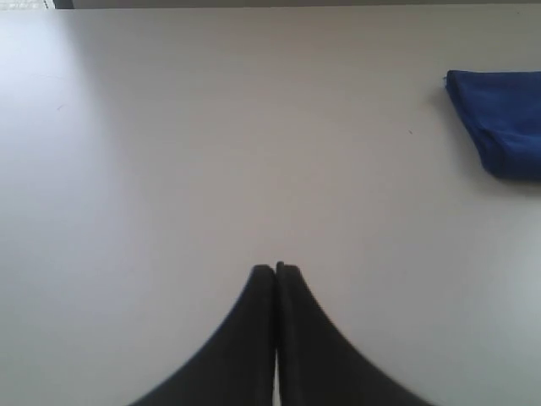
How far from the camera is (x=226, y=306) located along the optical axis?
10.22 inches

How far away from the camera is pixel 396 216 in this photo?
12.49 inches

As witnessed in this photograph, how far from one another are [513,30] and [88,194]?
0.596 metres

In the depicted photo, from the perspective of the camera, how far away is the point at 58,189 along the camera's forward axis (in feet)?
1.145

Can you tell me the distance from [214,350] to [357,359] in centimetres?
2.5

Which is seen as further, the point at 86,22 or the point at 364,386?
the point at 86,22

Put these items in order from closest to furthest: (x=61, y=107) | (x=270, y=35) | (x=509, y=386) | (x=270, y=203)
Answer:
(x=509, y=386), (x=270, y=203), (x=61, y=107), (x=270, y=35)

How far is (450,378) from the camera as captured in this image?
222mm

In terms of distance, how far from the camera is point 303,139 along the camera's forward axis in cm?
39.9

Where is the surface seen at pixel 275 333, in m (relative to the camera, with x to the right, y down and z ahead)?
(0.001, 0.033, 0.092)

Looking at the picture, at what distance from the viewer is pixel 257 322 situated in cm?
8.5

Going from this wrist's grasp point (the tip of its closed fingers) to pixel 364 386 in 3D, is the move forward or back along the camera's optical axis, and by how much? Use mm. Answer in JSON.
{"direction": "back", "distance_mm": 56}

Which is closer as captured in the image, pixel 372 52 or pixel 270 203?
pixel 270 203

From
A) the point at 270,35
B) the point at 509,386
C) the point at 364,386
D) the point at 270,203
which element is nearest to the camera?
the point at 364,386

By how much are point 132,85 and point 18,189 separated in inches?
7.51

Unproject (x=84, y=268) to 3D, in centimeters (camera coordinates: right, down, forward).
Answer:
(-12.5, 5.7, 28.4)

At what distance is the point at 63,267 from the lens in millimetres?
285

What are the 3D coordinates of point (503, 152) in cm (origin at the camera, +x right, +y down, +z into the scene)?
(19.1, -2.6, 34.3)

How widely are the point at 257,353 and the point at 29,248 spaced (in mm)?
282

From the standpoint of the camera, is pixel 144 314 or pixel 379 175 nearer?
pixel 144 314

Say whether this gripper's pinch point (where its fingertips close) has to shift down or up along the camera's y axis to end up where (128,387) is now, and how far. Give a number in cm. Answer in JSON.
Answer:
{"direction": "down", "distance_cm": 7.6}

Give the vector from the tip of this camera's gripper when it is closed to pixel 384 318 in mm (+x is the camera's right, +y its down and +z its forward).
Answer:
(67, 49, 131)

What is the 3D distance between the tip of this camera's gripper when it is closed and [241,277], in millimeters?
161

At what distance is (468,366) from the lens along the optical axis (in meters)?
0.227

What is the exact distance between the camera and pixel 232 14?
26.76 inches

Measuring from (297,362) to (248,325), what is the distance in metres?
0.015

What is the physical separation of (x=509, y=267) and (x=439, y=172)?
0.336 feet
